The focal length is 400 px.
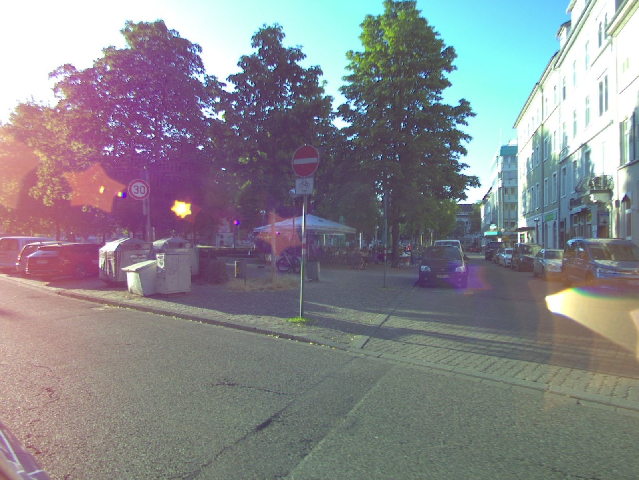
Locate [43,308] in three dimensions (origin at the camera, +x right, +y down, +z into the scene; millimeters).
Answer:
(-6606, 1587, 9537)

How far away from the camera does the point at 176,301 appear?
989 centimetres

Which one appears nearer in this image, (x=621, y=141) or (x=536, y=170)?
(x=621, y=141)

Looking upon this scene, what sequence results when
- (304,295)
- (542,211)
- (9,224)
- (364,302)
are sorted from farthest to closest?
(542,211)
(9,224)
(304,295)
(364,302)

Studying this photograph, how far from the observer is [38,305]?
33.2 ft

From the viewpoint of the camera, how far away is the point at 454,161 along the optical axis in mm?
22300

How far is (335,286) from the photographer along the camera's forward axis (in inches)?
505

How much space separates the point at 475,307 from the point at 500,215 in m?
73.0

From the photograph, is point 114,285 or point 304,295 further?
point 114,285

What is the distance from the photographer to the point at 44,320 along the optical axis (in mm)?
7888

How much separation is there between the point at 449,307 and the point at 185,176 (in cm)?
1093

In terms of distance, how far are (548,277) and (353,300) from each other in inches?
453

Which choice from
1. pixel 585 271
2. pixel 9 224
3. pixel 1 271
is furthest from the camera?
pixel 9 224

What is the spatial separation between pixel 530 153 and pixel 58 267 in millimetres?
45653

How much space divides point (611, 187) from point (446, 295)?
58.0ft

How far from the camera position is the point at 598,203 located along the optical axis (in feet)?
80.9

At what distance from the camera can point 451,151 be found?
74.0ft

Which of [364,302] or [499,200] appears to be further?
[499,200]

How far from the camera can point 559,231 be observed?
33565mm

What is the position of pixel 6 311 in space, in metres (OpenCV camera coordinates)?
(-7.17, 1.59, 9.14)

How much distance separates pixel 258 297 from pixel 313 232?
16.7 meters

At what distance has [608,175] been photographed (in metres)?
23.2

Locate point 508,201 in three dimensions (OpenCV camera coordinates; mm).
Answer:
(35626, -7098, 74997)
